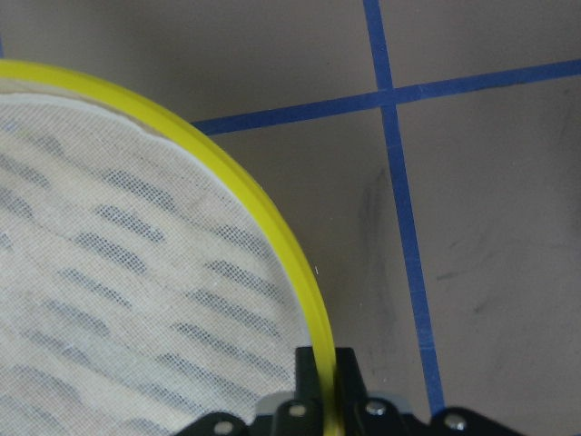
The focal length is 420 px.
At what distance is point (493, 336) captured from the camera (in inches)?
10.50

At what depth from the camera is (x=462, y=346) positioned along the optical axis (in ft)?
0.874

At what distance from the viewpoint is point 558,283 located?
0.267 m

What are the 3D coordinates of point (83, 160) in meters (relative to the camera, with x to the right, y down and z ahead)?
(-0.077, -0.020, 0.153)

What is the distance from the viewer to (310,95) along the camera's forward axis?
0.266m

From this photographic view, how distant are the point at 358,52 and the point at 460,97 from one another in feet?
0.234

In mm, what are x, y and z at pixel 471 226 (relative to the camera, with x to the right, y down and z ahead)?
(112, 7, 267)

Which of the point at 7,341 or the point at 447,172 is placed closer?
the point at 7,341

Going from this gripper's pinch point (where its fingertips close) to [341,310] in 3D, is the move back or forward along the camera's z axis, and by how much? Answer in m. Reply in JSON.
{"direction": "forward", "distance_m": 0.106}

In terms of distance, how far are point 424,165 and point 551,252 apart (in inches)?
3.88

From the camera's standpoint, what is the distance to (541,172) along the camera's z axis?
0.878ft

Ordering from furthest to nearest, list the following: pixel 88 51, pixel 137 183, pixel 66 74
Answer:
pixel 88 51 → pixel 137 183 → pixel 66 74

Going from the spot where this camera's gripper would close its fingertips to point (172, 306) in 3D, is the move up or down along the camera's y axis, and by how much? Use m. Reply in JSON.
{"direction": "up", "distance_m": 0.024}

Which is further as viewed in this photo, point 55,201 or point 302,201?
point 302,201

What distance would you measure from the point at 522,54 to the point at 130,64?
9.84 inches

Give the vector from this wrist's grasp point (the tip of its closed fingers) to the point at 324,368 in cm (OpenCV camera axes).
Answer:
(-0.1, -0.7, -1.5)

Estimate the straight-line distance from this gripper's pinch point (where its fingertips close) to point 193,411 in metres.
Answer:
0.054

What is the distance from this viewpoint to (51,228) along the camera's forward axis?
0.162 metres

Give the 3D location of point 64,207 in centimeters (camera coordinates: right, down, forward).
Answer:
(-8.8, -0.3, 16.0)

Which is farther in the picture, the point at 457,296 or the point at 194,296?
the point at 457,296

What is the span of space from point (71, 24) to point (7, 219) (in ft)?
0.535

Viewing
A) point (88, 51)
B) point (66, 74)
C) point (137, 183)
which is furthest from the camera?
point (88, 51)

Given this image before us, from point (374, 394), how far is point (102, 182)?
120mm

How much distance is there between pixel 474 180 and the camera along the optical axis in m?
0.267

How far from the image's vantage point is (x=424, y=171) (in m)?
0.267

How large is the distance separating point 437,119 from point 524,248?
9.9 centimetres

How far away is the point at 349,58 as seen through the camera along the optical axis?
0.266 metres
